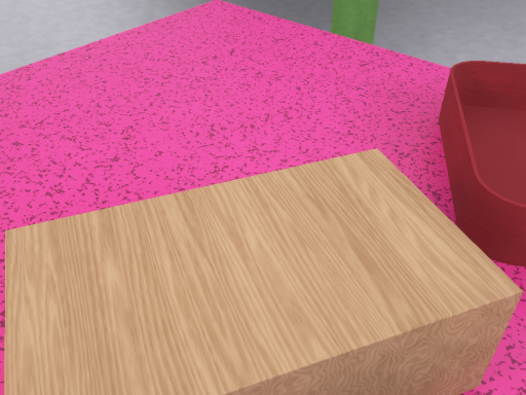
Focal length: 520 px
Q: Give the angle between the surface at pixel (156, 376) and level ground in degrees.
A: 0°.
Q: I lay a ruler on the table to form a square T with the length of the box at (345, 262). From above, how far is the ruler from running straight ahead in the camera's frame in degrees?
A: 21°.
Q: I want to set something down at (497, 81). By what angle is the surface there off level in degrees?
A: 90°.
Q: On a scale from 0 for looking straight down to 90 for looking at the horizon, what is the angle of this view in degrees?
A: 52°.
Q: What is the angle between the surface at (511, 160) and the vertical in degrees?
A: 90°.
